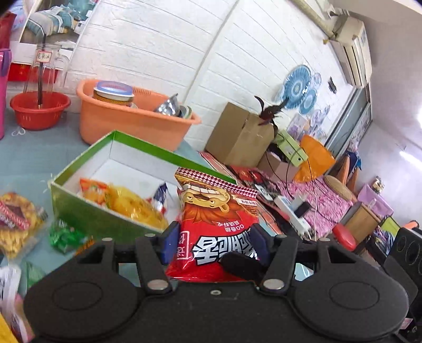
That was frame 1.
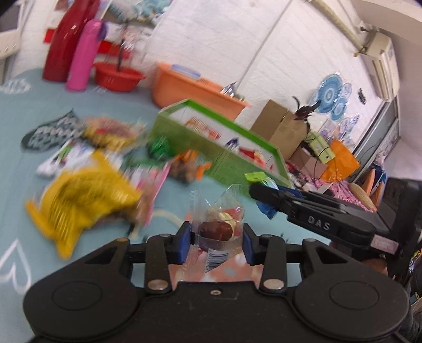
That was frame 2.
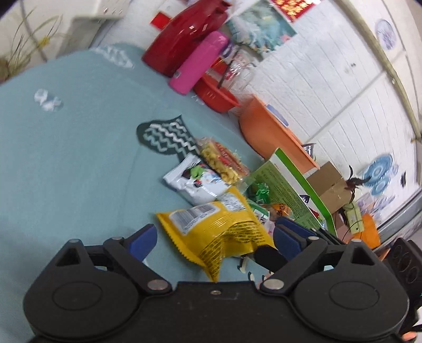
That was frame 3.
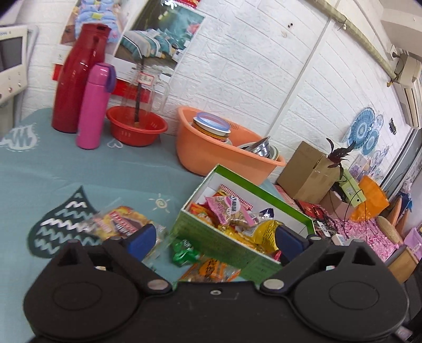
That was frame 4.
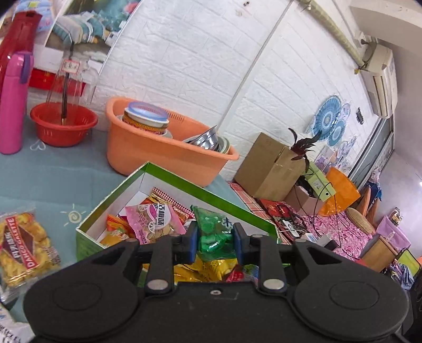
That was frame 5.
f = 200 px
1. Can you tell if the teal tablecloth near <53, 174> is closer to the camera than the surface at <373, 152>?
Yes
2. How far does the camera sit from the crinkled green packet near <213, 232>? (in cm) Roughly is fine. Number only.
14
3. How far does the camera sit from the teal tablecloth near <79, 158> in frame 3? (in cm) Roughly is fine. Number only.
16
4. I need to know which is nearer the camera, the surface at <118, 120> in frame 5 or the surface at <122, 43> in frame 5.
surface at <118, 120> in frame 5
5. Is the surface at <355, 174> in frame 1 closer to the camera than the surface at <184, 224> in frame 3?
No
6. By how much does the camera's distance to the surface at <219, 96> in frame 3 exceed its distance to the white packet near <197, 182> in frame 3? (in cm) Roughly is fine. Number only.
30
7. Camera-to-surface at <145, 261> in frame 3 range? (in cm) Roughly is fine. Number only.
15
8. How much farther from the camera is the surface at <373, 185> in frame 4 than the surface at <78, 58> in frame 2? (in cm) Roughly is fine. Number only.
72
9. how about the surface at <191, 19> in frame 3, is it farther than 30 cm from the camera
Yes
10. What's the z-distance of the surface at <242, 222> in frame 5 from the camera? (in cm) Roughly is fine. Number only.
38
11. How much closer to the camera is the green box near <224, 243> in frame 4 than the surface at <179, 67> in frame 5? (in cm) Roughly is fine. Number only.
23
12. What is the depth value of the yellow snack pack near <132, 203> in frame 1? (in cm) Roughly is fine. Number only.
24
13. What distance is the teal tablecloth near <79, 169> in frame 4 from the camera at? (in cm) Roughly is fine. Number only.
33
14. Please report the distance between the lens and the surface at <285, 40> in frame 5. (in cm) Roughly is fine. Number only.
59
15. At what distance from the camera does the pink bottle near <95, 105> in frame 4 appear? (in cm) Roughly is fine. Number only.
34
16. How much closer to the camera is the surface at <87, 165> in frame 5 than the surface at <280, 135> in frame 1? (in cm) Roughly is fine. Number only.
65
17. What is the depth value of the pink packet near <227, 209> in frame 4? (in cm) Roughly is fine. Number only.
34
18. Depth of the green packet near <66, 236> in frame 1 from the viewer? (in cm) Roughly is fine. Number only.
17
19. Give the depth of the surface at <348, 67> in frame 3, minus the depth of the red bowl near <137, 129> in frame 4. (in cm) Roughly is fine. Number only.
17
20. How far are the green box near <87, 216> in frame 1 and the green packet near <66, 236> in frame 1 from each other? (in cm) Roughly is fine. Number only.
4
